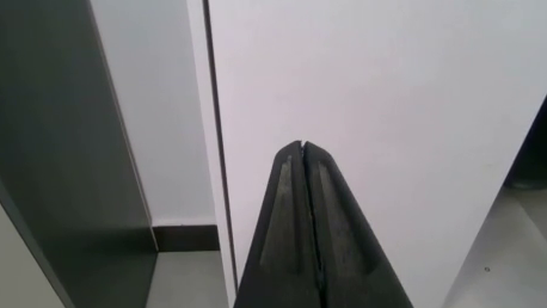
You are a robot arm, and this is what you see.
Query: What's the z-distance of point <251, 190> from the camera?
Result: The camera is 12.5 inches from point <251, 190>.
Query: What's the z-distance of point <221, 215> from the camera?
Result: The camera is 13.1 inches from point <221, 215>.
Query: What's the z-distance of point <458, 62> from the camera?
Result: The camera is 10.2 inches from point <458, 62>.
